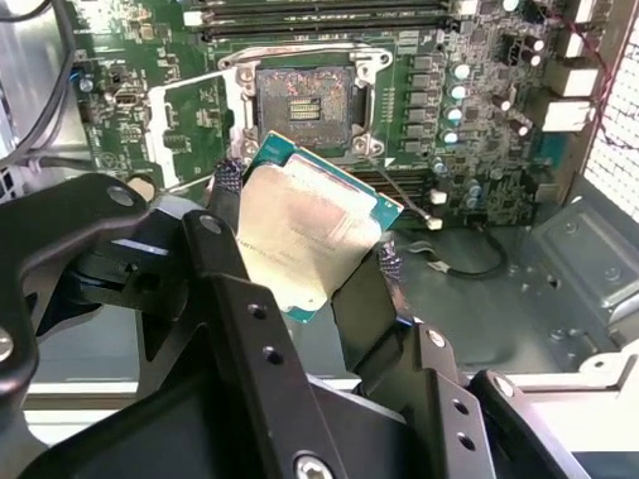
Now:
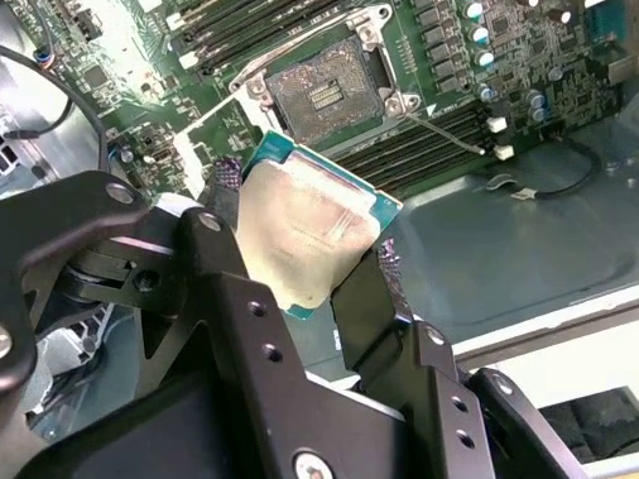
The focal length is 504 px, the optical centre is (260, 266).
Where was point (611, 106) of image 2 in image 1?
[526, 218]
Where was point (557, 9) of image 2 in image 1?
[518, 121]
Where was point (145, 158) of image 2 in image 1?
[106, 96]
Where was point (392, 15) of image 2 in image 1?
[390, 64]
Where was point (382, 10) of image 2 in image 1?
[383, 56]
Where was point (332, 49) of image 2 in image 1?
[327, 71]
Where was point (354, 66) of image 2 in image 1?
[340, 94]
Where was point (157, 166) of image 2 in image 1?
[114, 108]
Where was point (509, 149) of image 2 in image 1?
[439, 222]
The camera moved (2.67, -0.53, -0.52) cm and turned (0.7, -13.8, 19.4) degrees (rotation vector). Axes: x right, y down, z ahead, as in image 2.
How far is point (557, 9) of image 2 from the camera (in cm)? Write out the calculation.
Match in image 1: (518, 121)
Lens distortion: small
Corrected for the turn = (518, 121) rotated by (-0.7, 13.8, -19.4) degrees = (614, -6)
Disparity in x = 614 − 557 = 57 px
Pixels from centre = 614 − 260 = 354 px
Depth = (focal length × move right − pixels from centre × move ahead) / disparity = (504 × 2.67 − 354 × (-0.52)) / 57 = (1345.68 − (-184.08)) / 57 = 1529.76 / 57 = 26.8 cm
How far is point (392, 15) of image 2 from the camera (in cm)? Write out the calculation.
Match in image 1: (390, 64)
Lens distortion: small
Corrected for the turn = (390, 64) rotated by (-0.7, 13.8, -19.4) degrees = (444, 0)
Disparity in x = 444 − 392 = 52 px
Pixels from centre = 444 − 260 = 184 px
Depth = (focal length × move right − pixels from centre × move ahead) / disparity = (504 × 2.67 − 184 × (-0.52)) / 52 = (1345.68 − (-95.68)) / 52 = 1441.36 / 52 = 27.7 cm
